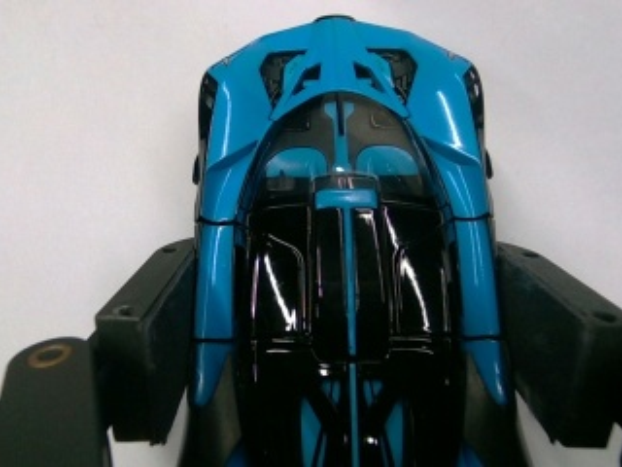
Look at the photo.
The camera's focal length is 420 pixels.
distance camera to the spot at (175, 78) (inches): 5.5
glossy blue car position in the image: (346, 242)
